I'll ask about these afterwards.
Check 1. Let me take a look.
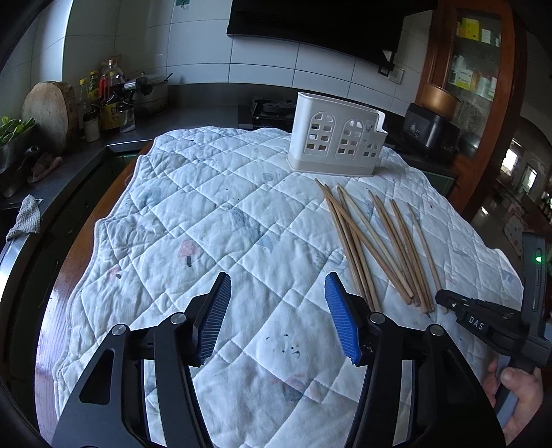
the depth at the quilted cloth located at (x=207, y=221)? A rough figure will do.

Close to 26 cm.

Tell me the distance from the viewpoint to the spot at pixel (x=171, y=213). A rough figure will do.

26 cm.

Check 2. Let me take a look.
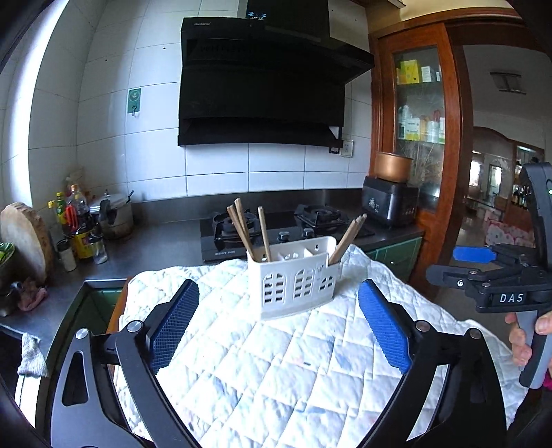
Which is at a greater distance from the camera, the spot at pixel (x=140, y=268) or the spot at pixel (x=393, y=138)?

The spot at pixel (x=393, y=138) sits farther back.

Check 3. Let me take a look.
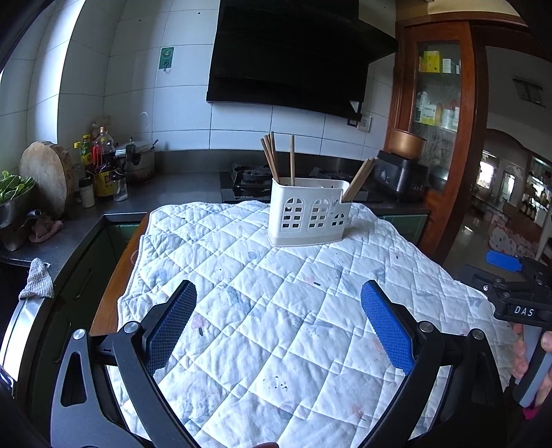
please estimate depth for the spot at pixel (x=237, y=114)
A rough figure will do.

The camera is 103 cm from the spot at pixel (x=237, y=114).

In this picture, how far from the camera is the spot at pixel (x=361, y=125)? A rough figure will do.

Roughly 123 cm.

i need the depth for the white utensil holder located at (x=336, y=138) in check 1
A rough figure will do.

Depth: 36 cm.

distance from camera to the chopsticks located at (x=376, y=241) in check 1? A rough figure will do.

The chopsticks located at (x=376, y=241) in check 1 sits about 27 cm away.

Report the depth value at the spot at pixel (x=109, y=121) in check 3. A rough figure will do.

It's 79 cm away.

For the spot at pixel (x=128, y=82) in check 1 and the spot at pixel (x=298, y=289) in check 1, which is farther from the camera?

It's the spot at pixel (x=128, y=82) in check 1.

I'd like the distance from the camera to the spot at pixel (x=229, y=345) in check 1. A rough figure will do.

Close to 15 cm.

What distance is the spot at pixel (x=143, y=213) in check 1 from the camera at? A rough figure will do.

25 cm from the camera.

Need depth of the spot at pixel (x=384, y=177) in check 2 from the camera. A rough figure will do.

Somewhere near 101 cm.

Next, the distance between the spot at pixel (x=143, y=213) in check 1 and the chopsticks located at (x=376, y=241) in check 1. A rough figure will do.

Somewhere around 33 cm.

